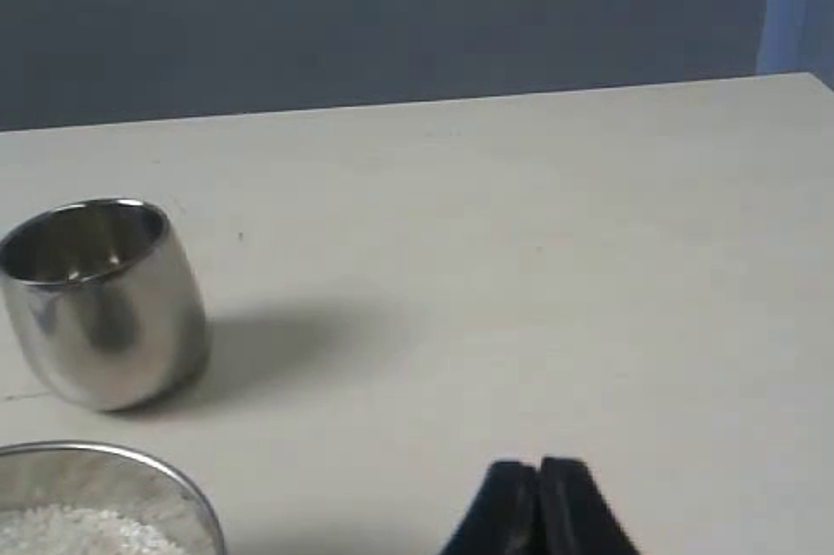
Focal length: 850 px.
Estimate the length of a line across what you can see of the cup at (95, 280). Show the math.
Actual size ≈ 9.5 cm
Opposite edges: (71, 206), (138, 407)
Size in the image = √((138 − 71)² + (407 − 206)²) = 212 px
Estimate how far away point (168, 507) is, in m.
0.273
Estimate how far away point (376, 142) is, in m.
0.600
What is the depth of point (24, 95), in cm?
83.9
